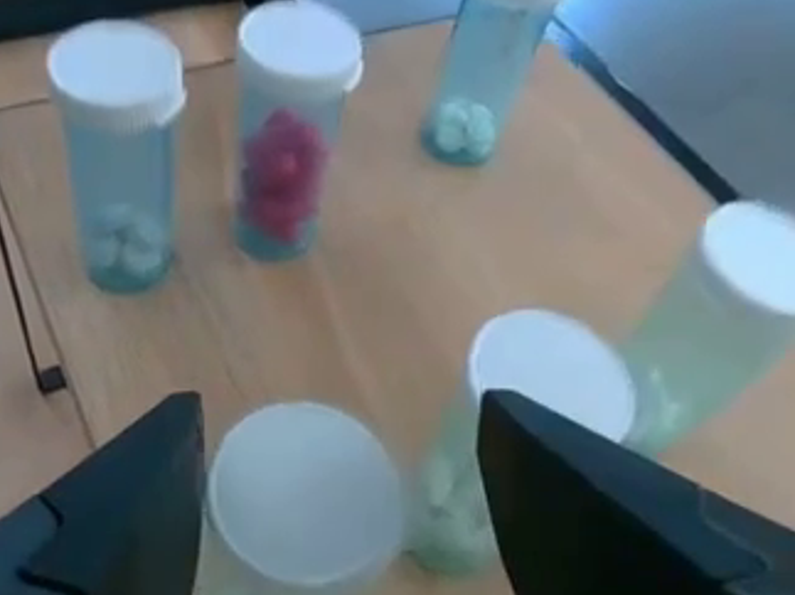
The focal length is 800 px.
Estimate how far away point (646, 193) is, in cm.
24.6
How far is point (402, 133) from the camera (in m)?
0.25
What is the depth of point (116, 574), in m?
0.07
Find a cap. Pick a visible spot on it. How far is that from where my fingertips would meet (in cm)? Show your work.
Where the fingertips would meet: at (357, 422), depth ≈ 10.9 cm
Cap: at (111, 62), depth ≈ 15.7 cm
Ahead = object depth − fingertip depth = 15.7 − 10.9 = 4.8 cm
Right of the fingertips ≈ -4.4 cm
Down from the fingertips ≈ -6.3 cm
Distance = √(ahead² + right² + down²) = √(4.8² + (-4.4)² + (-6.3)²) = 9.1 cm
